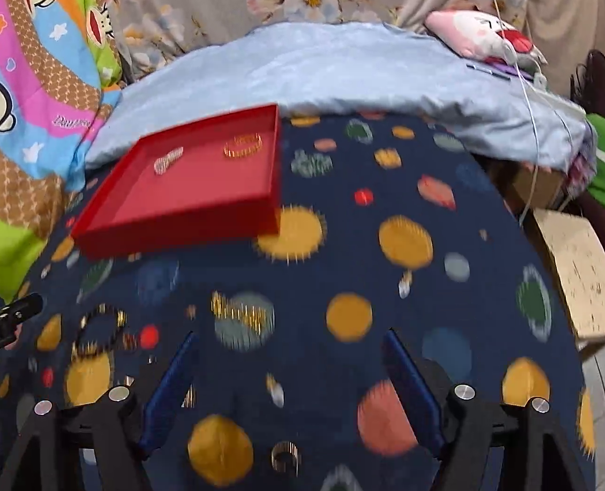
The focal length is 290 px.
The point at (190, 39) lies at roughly 93 centimetres from the camera.
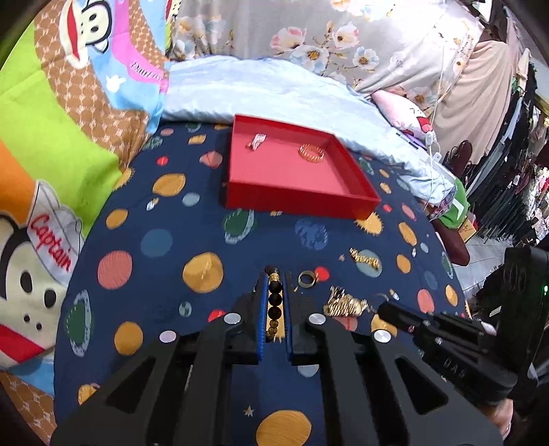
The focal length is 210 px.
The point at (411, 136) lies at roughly 97 centimetres from the camera.
